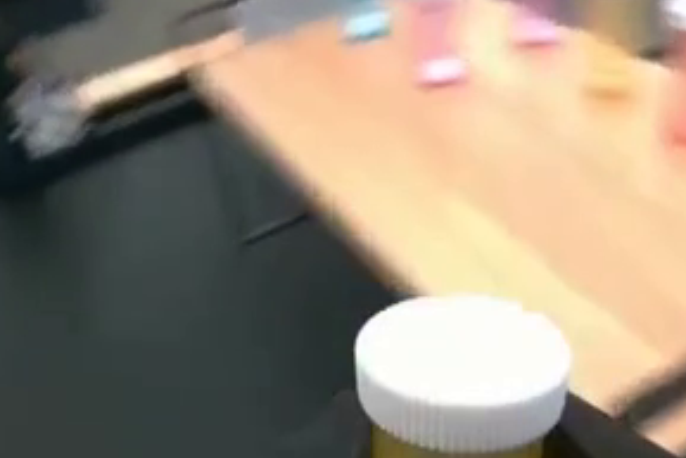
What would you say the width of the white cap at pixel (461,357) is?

approximately 2.5 centimetres

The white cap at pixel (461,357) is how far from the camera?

approximately 9.6 centimetres

